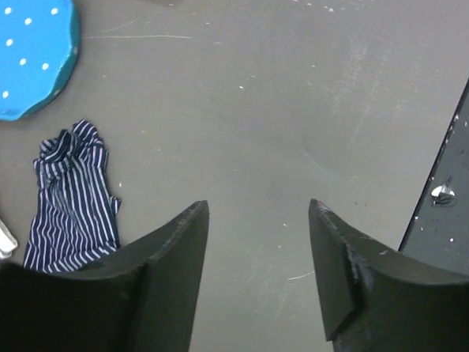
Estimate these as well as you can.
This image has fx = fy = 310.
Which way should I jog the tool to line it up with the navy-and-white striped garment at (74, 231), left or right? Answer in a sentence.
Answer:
With respect to the fingers, the navy-and-white striped garment at (74, 231) is located on the left.
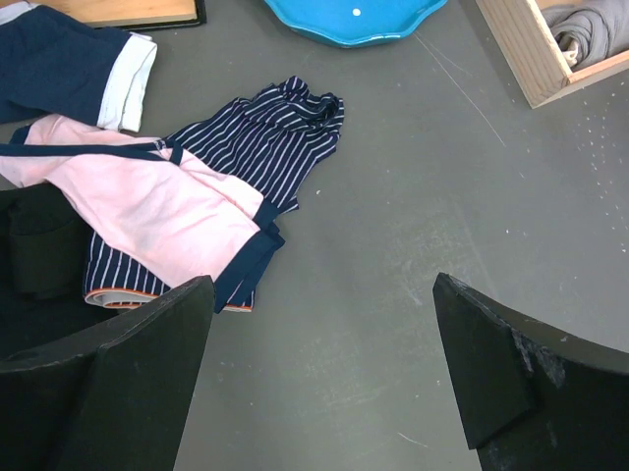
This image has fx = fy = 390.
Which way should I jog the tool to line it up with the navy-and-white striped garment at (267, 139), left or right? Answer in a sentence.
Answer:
With respect to the fingers, the navy-and-white striped garment at (267, 139) is located on the left.
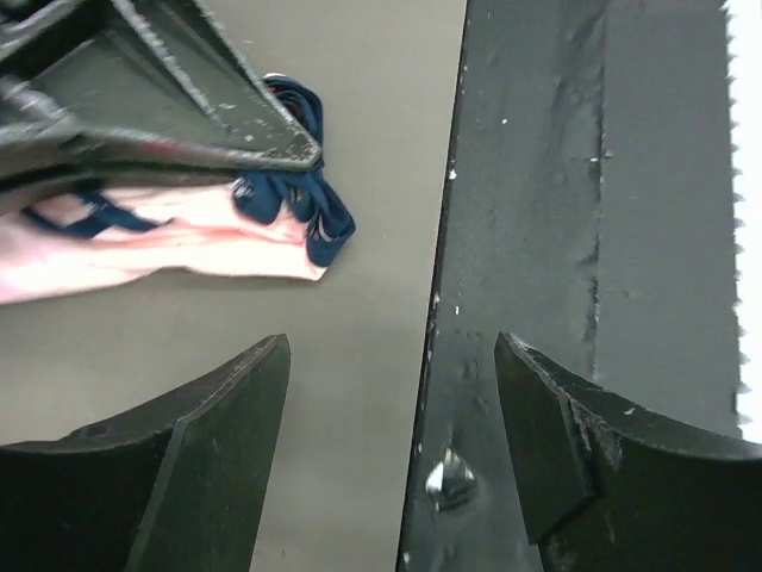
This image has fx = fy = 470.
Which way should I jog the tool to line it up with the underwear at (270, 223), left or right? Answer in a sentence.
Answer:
With respect to the fingers, the underwear at (270, 223) is located on the left.
